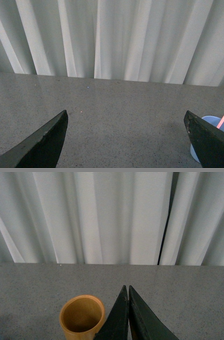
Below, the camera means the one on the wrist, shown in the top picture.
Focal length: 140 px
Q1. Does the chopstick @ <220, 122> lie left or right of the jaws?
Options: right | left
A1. right

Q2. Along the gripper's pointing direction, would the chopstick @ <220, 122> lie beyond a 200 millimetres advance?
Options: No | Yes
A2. No

